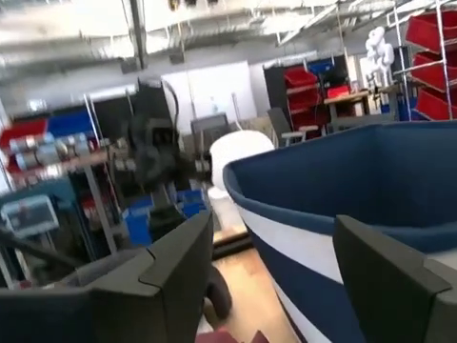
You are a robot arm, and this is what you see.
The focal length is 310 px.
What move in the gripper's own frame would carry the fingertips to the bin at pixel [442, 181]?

right by 244 millimeters, then down by 94 millimeters, then forward by 273 millimeters

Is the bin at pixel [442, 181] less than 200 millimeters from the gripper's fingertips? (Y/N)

N

